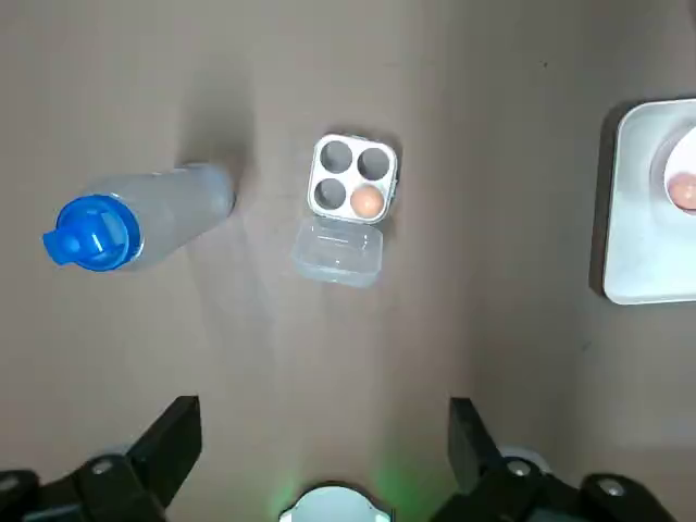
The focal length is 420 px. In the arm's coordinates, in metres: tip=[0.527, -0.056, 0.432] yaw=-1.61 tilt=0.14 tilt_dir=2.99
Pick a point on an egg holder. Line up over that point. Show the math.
Egg holder: at (349, 163)
Going straight down, the gripper lands at: (353, 222)
Offset right in the image ≈ -0.005 m
Offset up in the image ≈ 0.075 m
Image right, in the arm's axes = (cos(yaw), sin(yaw)) = (cos(-1.61), sin(-1.61)) = (-0.039, -0.999)
Image up, in the arm's axes = (-sin(yaw), cos(yaw)) = (0.999, -0.039)
Move = offset right · image right + offset up · image up = -0.005 · (-0.039, -0.999) + 0.075 · (0.999, -0.039) = (0.075, 0.002) m
Target = tip + move = (0.527, -0.056) + (0.075, 0.002) = (0.602, -0.054) m
Distance to move = √(0.075² + 0.002²) = 0.075 m
Already lined up (within 0.02 m)? 0.075 ≥ 0.02, so no
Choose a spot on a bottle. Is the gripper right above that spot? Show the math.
Bottle: at (126, 222)
Going straight down, the gripper lands at: (353, 222)
Offset right in the image ≈ -0.182 m
Offset up in the image ≈ 0.035 m
Image right, in the arm's axes = (cos(yaw), sin(yaw)) = (cos(-1.61), sin(-1.61)) = (-0.039, -0.999)
Image up, in the arm's axes = (-sin(yaw), cos(yaw)) = (0.999, -0.039)
Move = offset right · image right + offset up · image up = -0.182 · (-0.039, -0.999) + 0.035 · (0.999, -0.039) = (0.042, 0.180) m
Target = tip + move = (0.527, -0.056) + (0.042, 0.180) = (0.569, 0.124) m
Distance to move = √(0.042² + 0.180²) = 0.185 m
Lined up (within 0.02 m)? 0.185 ≥ 0.02, so no
